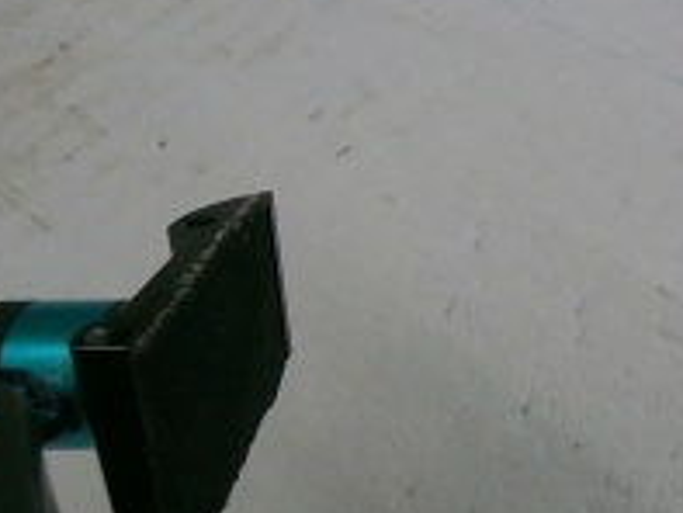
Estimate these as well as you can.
please estimate depth for pixel (625, 331)
Use m. Number only.
0.154
Who is nearer to the camera, pixel (126, 123) or pixel (327, 372)?
pixel (327, 372)
0.08 m: is pixel (608, 327) farther than that from the camera? Write 1 for yes and 0 for no.
1
Pixel (268, 123) — depth? Use m. Number only.
0.198
